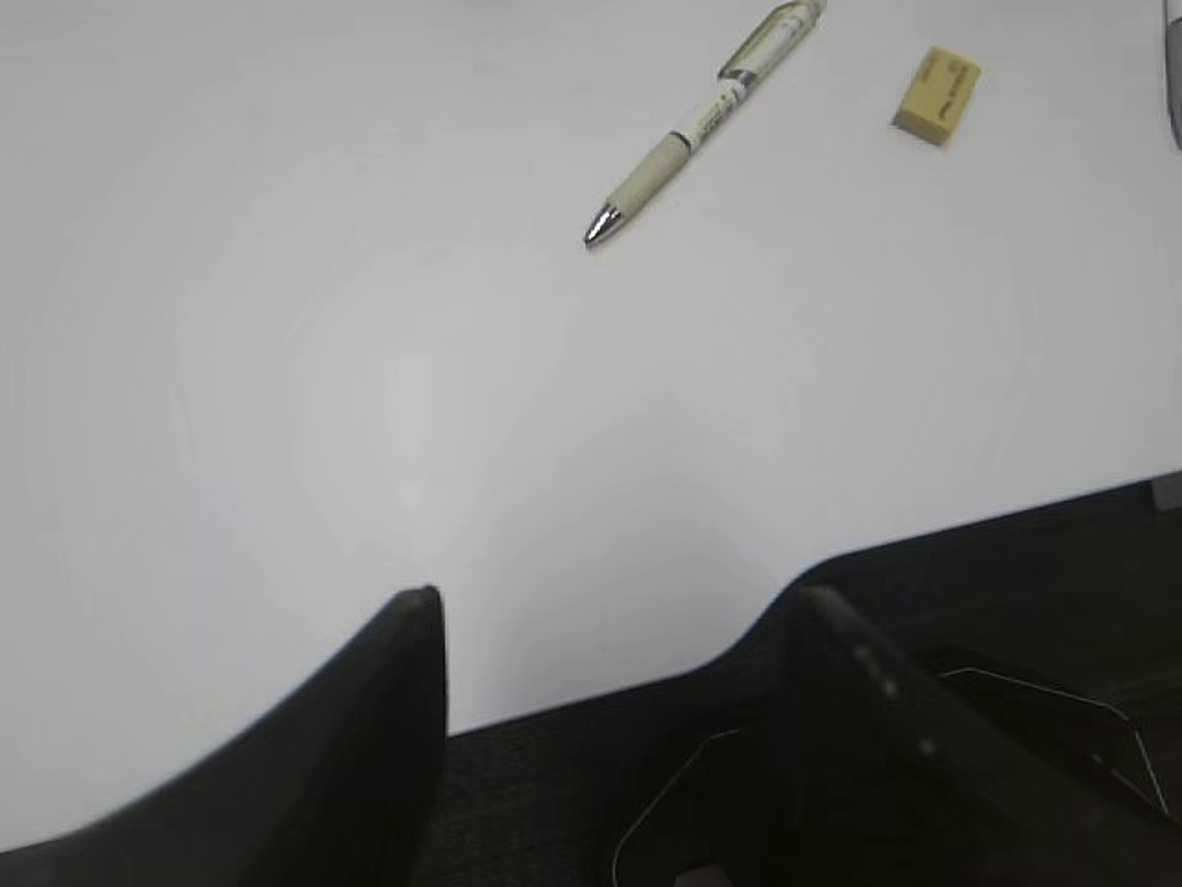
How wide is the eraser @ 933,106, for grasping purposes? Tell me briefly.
The real-world width of the eraser @ 933,106 is close to 2.2 cm.
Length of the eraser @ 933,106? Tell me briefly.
From one end to the other, the eraser @ 933,106 is roughly 3.4 cm.
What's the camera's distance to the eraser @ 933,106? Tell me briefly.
Looking through the camera, the eraser @ 933,106 is about 34.5 cm away.
